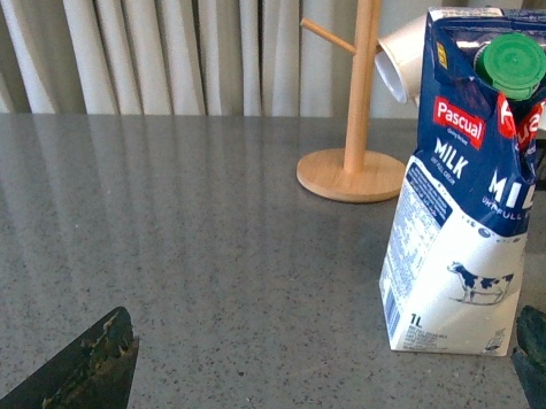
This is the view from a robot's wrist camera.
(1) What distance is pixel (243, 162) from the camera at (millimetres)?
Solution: 566 millimetres or so.
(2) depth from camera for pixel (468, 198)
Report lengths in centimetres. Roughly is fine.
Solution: Maybe 23 centimetres.
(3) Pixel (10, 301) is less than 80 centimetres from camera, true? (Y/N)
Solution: Y
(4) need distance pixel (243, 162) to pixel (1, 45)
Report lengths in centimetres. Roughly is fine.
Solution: It comes to 44 centimetres.
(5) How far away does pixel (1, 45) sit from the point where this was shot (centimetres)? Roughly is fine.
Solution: Around 70 centimetres.
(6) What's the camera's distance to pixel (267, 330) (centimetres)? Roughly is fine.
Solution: It's roughly 31 centimetres from the lens.
